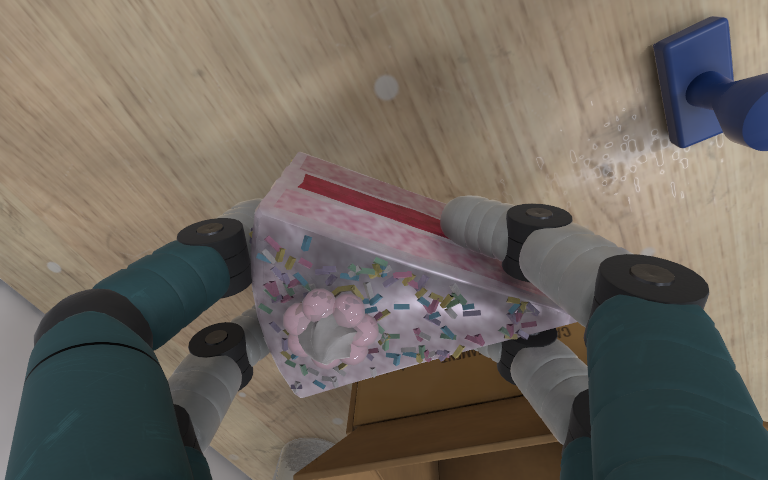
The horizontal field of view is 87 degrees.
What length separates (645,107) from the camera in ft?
0.780

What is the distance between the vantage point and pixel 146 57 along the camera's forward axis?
23.5 cm

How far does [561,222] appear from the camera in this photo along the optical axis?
100mm

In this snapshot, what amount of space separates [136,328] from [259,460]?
45.4cm

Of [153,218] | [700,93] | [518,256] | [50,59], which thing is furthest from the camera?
[153,218]

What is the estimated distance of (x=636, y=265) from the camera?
78 mm

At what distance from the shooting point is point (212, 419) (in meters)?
0.104

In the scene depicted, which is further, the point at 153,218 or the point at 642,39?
the point at 153,218

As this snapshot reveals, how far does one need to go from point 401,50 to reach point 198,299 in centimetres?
18.8

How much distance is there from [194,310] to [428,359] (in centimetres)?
6.6

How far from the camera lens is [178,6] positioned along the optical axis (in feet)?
0.723

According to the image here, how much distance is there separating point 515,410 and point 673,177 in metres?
0.188

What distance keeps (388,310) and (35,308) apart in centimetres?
38.4

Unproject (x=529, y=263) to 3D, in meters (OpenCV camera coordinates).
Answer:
(0.035, 0.006, 0.098)

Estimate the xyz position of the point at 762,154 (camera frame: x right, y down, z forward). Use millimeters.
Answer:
(232, -52, 250)

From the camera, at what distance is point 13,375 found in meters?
0.317

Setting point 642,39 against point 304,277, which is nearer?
point 304,277

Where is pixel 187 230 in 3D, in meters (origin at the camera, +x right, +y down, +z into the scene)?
(-0.051, -0.002, 0.105)

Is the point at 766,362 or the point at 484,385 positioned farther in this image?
the point at 766,362

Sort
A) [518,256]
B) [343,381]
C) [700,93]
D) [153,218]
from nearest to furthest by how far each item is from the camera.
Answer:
[518,256]
[343,381]
[700,93]
[153,218]

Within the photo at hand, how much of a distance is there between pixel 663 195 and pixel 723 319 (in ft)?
0.444

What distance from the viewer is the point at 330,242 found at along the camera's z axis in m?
0.103

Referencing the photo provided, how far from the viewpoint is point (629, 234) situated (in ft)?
0.929
